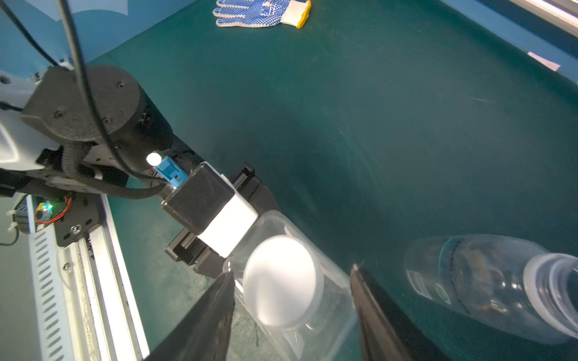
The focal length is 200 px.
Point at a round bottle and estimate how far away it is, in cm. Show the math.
Location: (488, 287)
Edge pixels: (483, 323), (511, 237)
Size in pixels = √((511 - 483)² + (323 - 237)²) = 90 px
Real size ≈ 6.3 cm
Depth = focal length · real size / size in pixels = 200 · 6.3 / 90 = 14.0 cm
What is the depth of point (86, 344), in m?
0.266
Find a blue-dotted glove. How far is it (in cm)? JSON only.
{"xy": [263, 13], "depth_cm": 46.1}
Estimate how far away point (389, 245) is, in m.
0.276
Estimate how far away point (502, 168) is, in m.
0.295
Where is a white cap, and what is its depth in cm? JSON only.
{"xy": [281, 286], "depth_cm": 9.4}
